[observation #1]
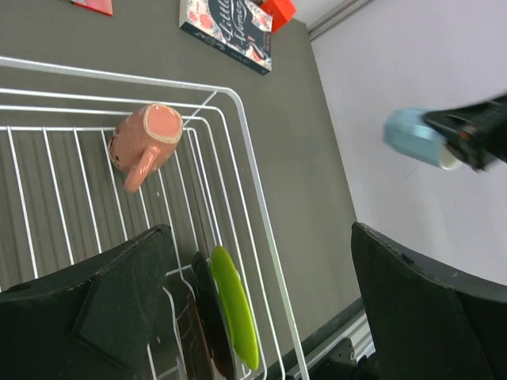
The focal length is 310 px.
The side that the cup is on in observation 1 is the left.
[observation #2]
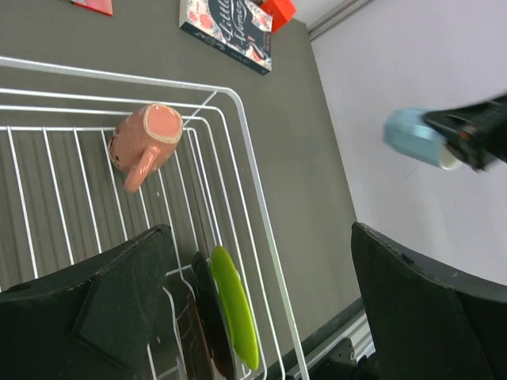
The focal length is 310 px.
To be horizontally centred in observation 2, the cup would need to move right.
